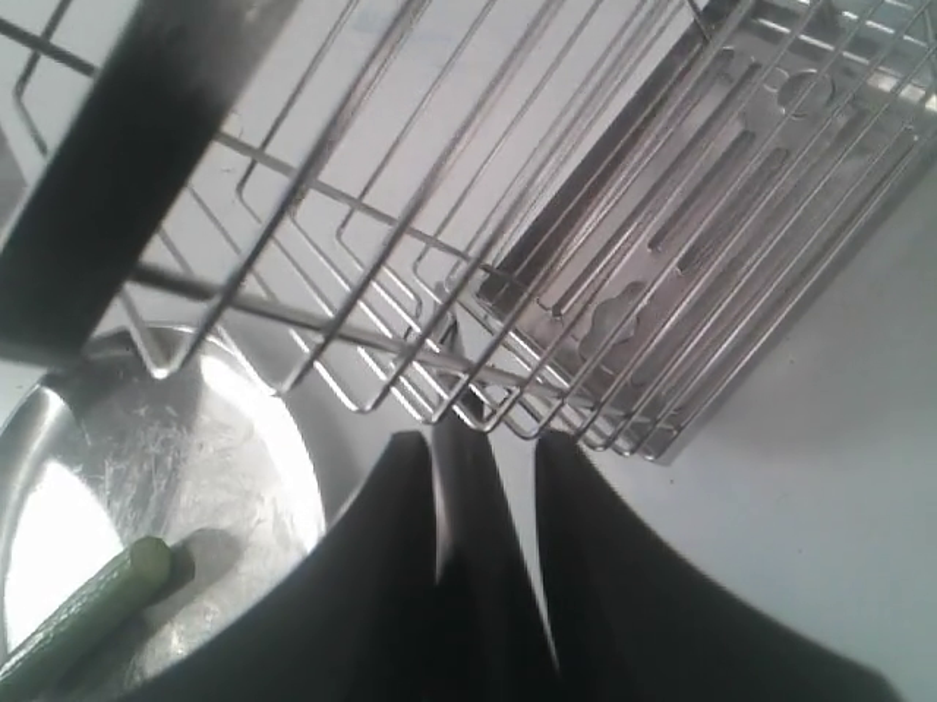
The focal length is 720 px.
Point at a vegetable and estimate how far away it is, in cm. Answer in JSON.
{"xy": [125, 585], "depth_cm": 32.2}
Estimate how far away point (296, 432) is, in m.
0.318
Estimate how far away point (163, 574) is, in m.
0.328
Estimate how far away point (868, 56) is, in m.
0.253
